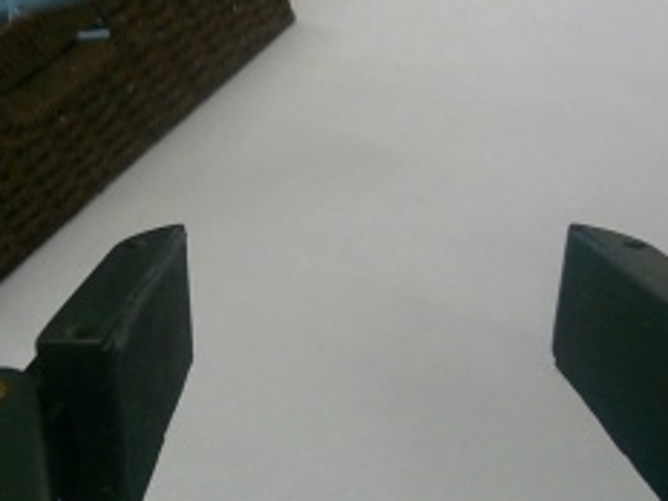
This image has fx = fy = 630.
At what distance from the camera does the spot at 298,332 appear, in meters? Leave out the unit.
0.282
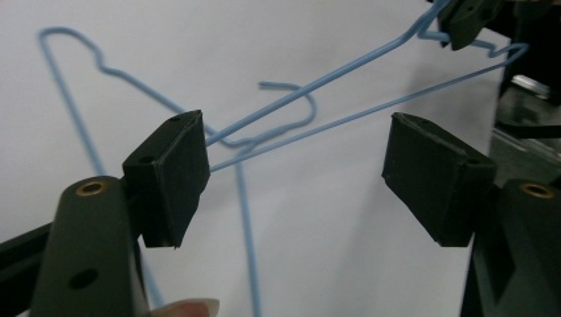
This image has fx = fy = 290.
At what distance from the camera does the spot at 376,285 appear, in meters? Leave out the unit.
0.218
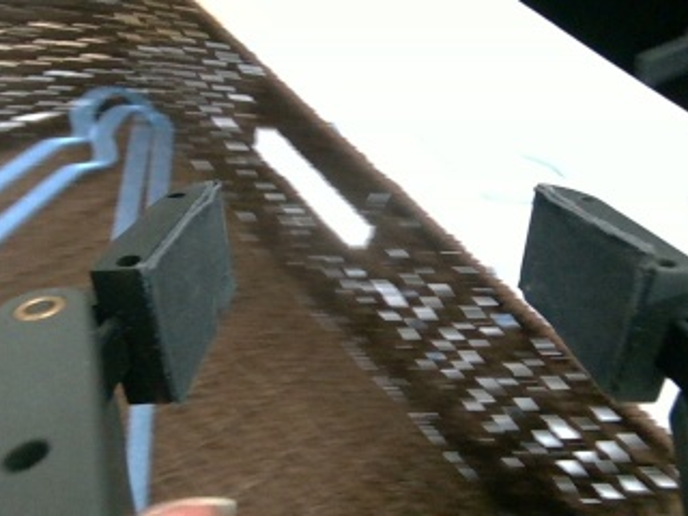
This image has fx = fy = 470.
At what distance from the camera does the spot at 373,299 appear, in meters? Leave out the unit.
0.227
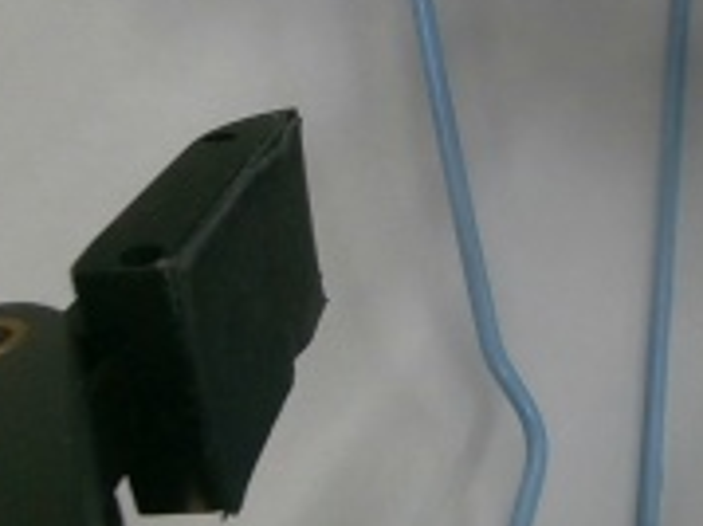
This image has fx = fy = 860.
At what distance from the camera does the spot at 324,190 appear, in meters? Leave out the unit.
0.197
